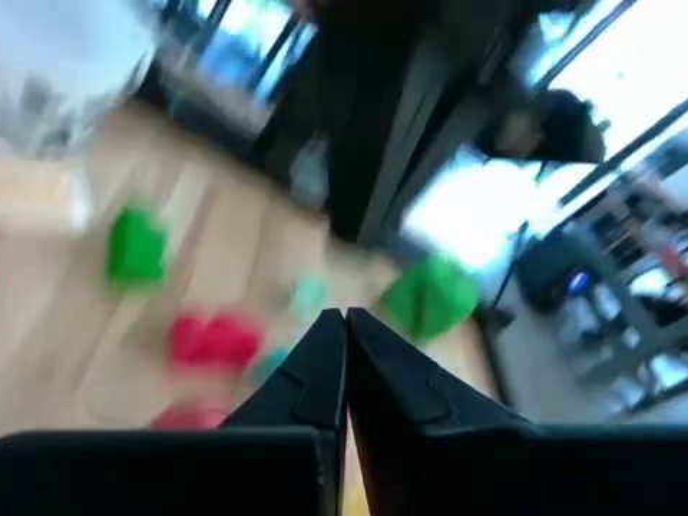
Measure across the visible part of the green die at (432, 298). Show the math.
Real span ≈ 8.2 cm
Endpoints: (405, 271), (456, 322)
Apparent span = √((456 − 405)² + (322 − 271)²) = 72 px
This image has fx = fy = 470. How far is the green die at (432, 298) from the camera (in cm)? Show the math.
Distance = focal length × real span ÷ apparent span = 470 × 8.2 ÷ 72 = 53.5 cm
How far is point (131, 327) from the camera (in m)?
0.335
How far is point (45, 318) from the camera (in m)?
0.300
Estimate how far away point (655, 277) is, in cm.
327.9
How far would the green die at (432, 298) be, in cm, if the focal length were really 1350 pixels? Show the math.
Distance = focal length × real span ÷ apparent span = 1350 × 8.2 ÷ 72 = 153.7 cm
